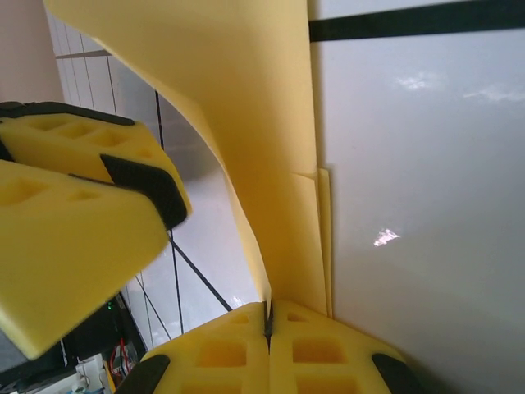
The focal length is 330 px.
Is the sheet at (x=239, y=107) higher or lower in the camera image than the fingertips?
Higher

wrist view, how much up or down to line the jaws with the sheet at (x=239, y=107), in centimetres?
Up by 6 cm

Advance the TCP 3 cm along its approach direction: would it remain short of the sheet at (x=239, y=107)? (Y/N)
N

